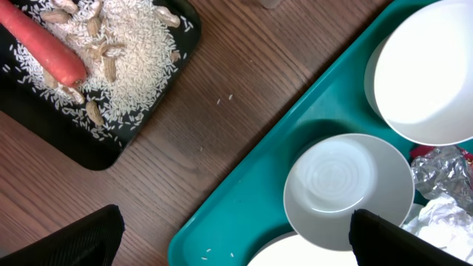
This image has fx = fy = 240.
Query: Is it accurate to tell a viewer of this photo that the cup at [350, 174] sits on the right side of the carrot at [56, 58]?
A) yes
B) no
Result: A
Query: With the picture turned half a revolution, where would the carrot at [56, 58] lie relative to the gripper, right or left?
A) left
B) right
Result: B
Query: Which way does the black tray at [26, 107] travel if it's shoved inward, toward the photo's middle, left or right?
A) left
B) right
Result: B
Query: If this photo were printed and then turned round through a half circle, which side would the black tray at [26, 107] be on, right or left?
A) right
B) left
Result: A
